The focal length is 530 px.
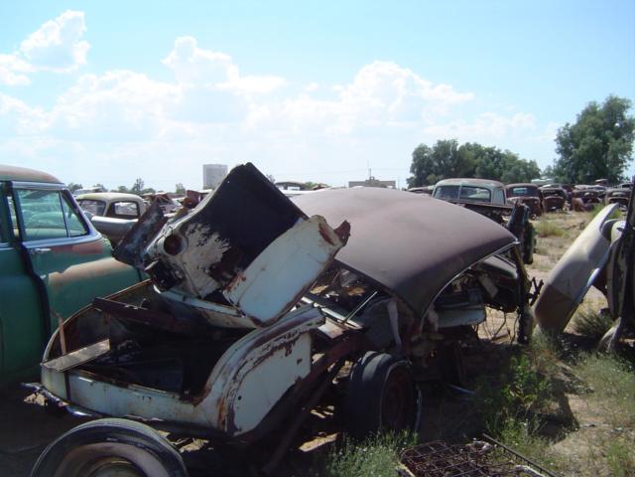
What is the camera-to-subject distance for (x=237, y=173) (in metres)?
3.25

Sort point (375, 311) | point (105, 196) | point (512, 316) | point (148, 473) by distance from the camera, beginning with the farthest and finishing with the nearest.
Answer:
point (105, 196) → point (512, 316) → point (375, 311) → point (148, 473)

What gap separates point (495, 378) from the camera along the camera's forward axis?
17.8ft

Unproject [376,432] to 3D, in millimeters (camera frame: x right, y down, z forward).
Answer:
(406, 1334, 3666)

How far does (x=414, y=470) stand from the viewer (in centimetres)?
329

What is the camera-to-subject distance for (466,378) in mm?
5504

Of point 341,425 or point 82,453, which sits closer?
point 82,453

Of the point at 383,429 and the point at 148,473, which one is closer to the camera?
the point at 148,473

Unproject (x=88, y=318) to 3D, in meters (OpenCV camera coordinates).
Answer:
(-1.68, 0.59, 3.92)

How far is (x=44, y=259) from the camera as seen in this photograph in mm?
4359

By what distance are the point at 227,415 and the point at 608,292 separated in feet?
16.5

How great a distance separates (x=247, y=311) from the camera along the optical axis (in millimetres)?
2994

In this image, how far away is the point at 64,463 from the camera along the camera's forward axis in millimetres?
2635

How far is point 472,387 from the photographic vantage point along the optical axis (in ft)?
17.5

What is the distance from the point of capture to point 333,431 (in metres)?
3.91

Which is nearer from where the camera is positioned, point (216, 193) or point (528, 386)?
point (216, 193)

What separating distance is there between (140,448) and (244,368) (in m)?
0.66

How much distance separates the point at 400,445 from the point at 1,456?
2.93m

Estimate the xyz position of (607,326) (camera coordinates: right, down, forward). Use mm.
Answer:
(3806, 1152, 6992)

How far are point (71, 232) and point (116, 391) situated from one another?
2364mm

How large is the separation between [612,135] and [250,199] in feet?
213

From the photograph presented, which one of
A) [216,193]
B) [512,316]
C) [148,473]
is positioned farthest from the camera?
[512,316]

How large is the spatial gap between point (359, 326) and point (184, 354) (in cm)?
142
